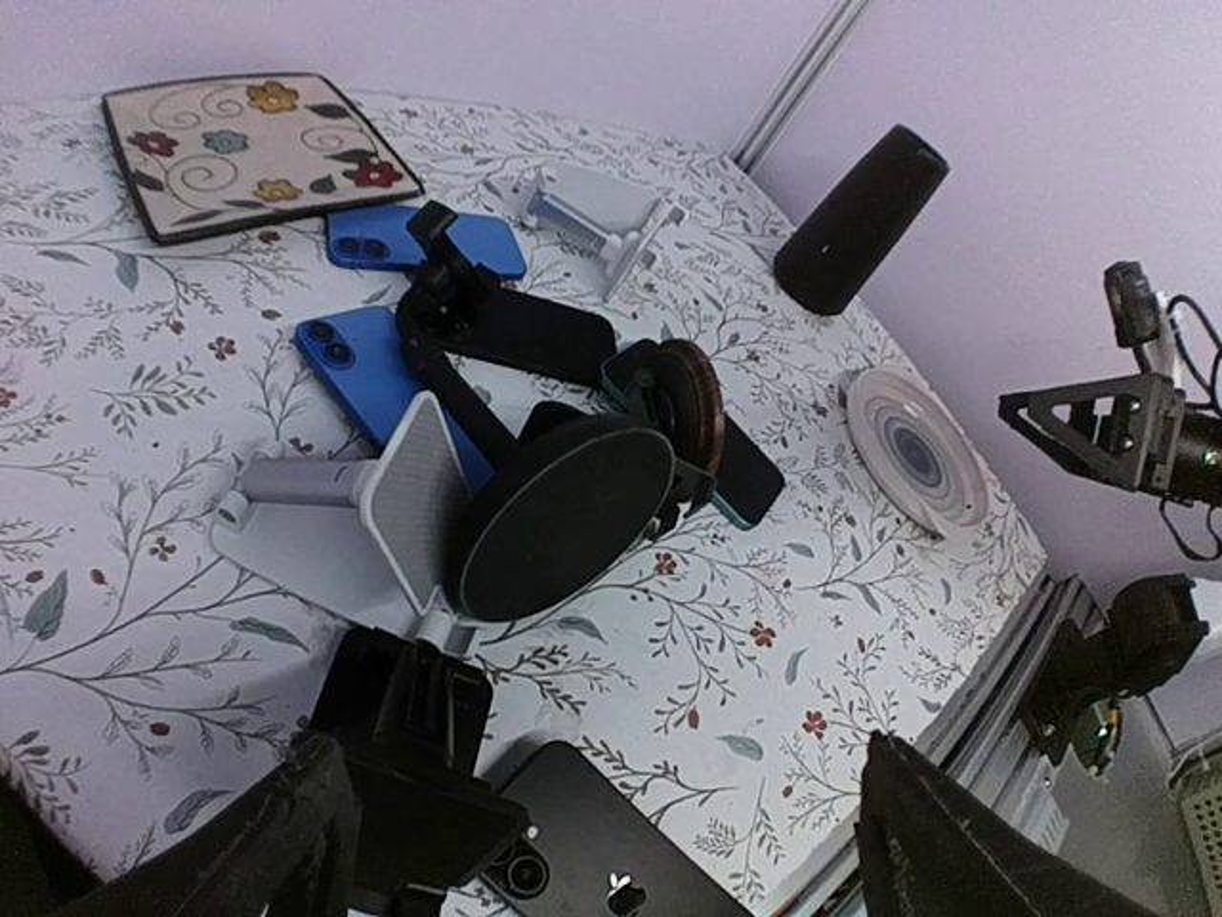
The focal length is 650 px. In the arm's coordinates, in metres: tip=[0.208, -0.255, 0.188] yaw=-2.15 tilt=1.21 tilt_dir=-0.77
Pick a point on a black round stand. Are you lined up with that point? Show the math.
Black round stand: pixel (564, 518)
Going straight down, the gripper lands at: (451, 833)
Gap right in the image ≈ 0.035 m
Gap up in the image ≈ 0.131 m
Image right, in the arm's axes = (cos(yaw), sin(yaw)) = (cos(-2.15), sin(-2.15)) = (-0.547, -0.837)
Image up, in the arm's axes = (-sin(yaw), cos(yaw)) = (0.837, -0.547)
Move = gap right × image right + gap up × image up = 0.035 × (-0.547, -0.837) + 0.131 × (0.837, -0.547) = (0.091, -0.101) m
Goal = tip + move = (0.208, -0.255) + (0.091, -0.101) = (0.299, -0.356) m
Length of the move = √(0.091² + (-0.101)²) = 0.136 m
Lined up (within 0.02 m)? 0.136 ≥ 0.02, so no
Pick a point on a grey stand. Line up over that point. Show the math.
Grey stand: pixel (384, 518)
Going straight down, the gripper lands at: (451, 833)
Gap right in the image ≈ -0.035 m
Gap up in the image ≈ 0.100 m
Image right, in the arm's axes = (cos(yaw), sin(yaw)) = (cos(-2.15), sin(-2.15)) = (-0.547, -0.837)
Image up, in the arm's axes = (-sin(yaw), cos(yaw)) = (0.837, -0.547)
Move = gap right × image right + gap up × image up = -0.035 × (-0.547, -0.837) + 0.100 × (0.837, -0.547) = (0.103, -0.025) m
Goal = tip + move = (0.208, -0.255) + (0.103, -0.025) = (0.311, -0.280) m
Length of the move = √(0.103² + (-0.025)²) = 0.106 m
Lined up already (within 0.02 m)? 0.106 ≥ 0.02, so no
